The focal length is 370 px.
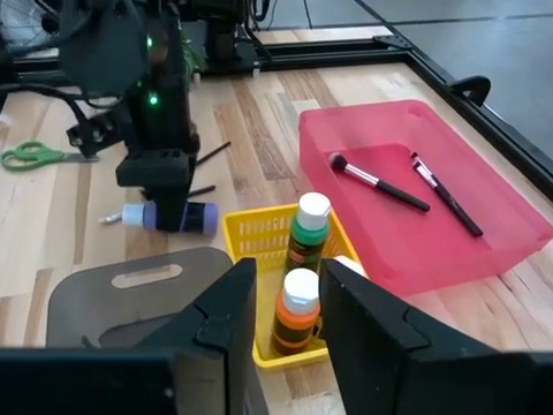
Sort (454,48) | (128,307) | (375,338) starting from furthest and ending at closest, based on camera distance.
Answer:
(454,48) > (128,307) > (375,338)

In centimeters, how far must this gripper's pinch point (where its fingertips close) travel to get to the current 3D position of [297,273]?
16.7

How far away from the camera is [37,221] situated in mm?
410

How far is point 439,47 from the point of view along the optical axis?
3.109 metres

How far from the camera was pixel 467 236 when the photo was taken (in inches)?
17.88

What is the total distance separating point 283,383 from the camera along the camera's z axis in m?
0.319

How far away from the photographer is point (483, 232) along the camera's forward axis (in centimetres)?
44.9

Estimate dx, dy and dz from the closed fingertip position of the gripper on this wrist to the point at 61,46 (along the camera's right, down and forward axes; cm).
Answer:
(-15.1, -12.9, 13.6)

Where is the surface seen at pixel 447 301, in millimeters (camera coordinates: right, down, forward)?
(173, 95, 390)

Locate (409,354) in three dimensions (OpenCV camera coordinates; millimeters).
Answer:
(20, 22, 58)

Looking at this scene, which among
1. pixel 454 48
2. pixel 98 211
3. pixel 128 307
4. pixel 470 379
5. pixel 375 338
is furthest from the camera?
pixel 454 48

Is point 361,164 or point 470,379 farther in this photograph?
point 361,164

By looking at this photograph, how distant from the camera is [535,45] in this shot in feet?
10.552

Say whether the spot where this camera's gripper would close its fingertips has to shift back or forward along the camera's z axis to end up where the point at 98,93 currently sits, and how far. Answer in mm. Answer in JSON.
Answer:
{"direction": "forward", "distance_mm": 147}

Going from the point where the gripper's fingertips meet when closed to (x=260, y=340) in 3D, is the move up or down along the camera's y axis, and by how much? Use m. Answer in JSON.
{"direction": "down", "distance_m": 0.102}

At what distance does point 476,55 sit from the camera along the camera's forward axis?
3.038 meters

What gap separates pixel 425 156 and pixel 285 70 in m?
0.319

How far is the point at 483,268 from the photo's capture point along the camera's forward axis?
384 mm

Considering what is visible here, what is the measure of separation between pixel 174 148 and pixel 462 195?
0.356 meters

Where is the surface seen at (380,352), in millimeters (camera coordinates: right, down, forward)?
(18, 25, 66)

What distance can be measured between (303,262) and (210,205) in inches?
4.77

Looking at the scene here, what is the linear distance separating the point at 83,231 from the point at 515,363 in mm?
441

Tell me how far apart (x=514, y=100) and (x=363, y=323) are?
120.17 inches

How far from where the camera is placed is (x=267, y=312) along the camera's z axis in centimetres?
36.0

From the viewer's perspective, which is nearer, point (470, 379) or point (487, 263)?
point (470, 379)

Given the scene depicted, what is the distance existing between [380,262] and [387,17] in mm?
3724

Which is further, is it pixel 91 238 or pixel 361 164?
pixel 361 164
